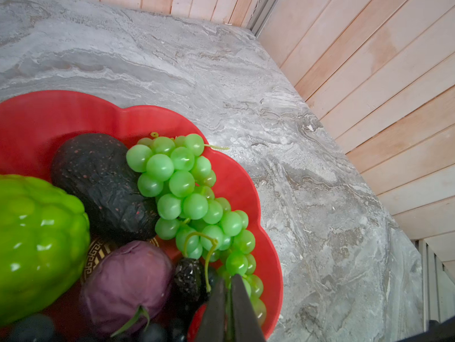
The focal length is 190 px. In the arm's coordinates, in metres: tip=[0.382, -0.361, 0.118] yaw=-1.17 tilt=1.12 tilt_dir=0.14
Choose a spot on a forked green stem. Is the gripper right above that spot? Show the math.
Forked green stem: pixel (194, 233)
Spot straight below the gripper: (194, 295)
Gap right in the picture ≈ -0.002 m
Gap up in the picture ≈ 0.039 m
Picture right, in the arm's axes = (cos(yaw), sin(yaw)) = (cos(-1.17), sin(-1.17)) = (0.390, -0.921)
Picture up, in the arm's axes = (-sin(yaw), cos(yaw)) = (0.921, 0.390)
Move = gap right × picture right + gap up × picture up = -0.002 × (0.390, -0.921) + 0.039 × (0.921, 0.390) = (0.035, 0.017) m
Target = tip + move = (0.382, -0.361) + (0.035, 0.017) = (0.417, -0.344) m
Distance to move = √(0.035² + 0.017²) = 0.039 m
Lined up (within 0.02 m)? 0.039 ≥ 0.02, so no
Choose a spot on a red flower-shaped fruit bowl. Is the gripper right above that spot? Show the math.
Red flower-shaped fruit bowl: pixel (12, 141)
Spot straight below the gripper: (194, 295)
Gap right in the picture ≈ -0.132 m
Gap up in the picture ≈ 0.082 m
Picture right, in the arm's axes = (cos(yaw), sin(yaw)) = (cos(-1.17), sin(-1.17)) = (0.390, -0.921)
Picture up, in the arm's axes = (-sin(yaw), cos(yaw)) = (0.921, 0.390)
Move = gap right × picture right + gap up × picture up = -0.132 × (0.390, -0.921) + 0.082 × (0.921, 0.390) = (0.024, 0.154) m
Target = tip + move = (0.382, -0.361) + (0.024, 0.154) = (0.406, -0.207) m
Distance to move = √(0.024² + 0.154²) = 0.156 m
Lined up (within 0.02 m)? 0.156 ≥ 0.02, so no
